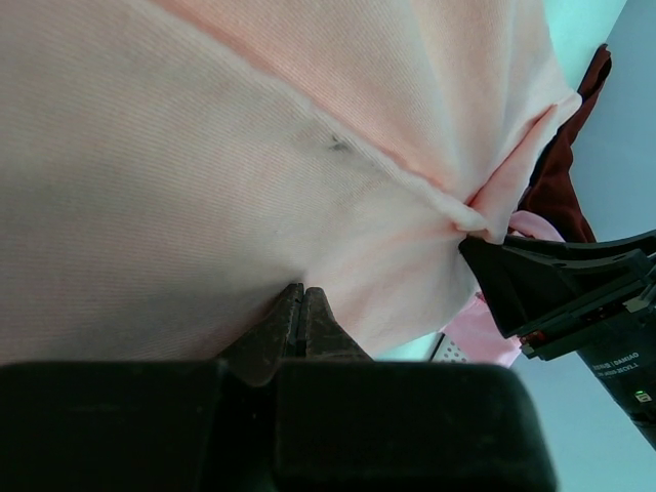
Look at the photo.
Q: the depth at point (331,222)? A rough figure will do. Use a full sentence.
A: The range from the camera to point (331,222) is 14cm.
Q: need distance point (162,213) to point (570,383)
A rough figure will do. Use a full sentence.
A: Measured in 3D, the distance from point (162,213) to point (570,383) is 81cm.
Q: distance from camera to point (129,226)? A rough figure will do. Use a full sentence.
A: From where the picture was taken, point (129,226) is about 8cm away.
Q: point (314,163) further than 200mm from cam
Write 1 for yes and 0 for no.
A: 0
